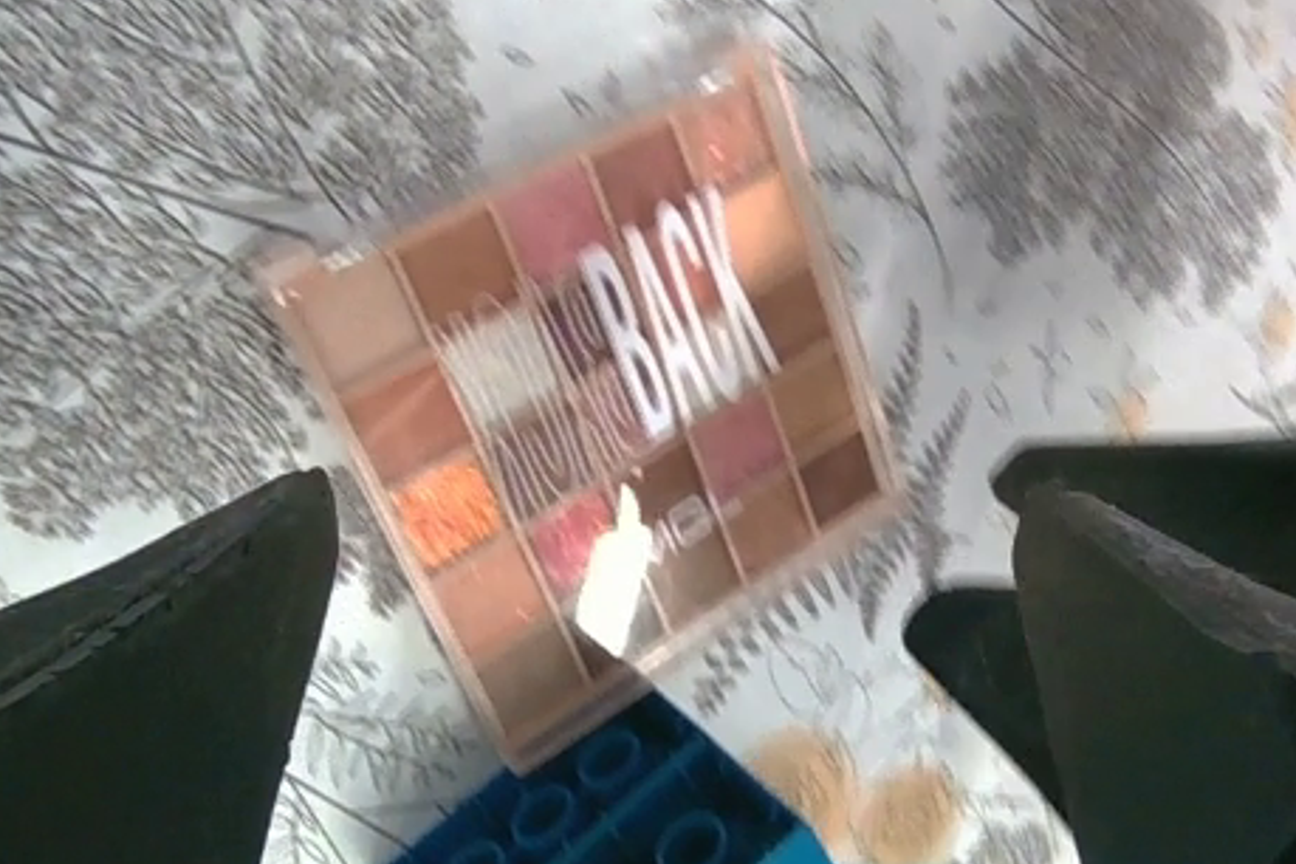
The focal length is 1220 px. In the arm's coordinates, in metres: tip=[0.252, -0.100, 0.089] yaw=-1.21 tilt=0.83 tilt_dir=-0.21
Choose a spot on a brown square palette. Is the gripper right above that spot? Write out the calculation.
Brown square palette: at (583, 354)
Going straight down, the gripper lands at: (449, 390)
Gap right in the picture ≈ 0.026 m
Gap up in the picture ≈ 0.004 m
Picture right, in the arm's axes = (cos(yaw), sin(yaw)) = (cos(-1.21), sin(-1.21)) = (0.353, -0.936)
Picture up, in the arm's axes = (-sin(yaw), cos(yaw)) = (0.936, 0.353)
Move = gap right · picture right + gap up · picture up = 0.026 · (0.353, -0.936) + 0.004 · (0.936, 0.353) = (0.013, -0.023) m
Target = tip + move = (0.252, -0.100) + (0.013, -0.023) = (0.265, -0.123) m
Length of the move = √(0.013² + (-0.023)²) = 0.026 m
Lined up (within 0.02 m)? 0.026 ≥ 0.02, so no
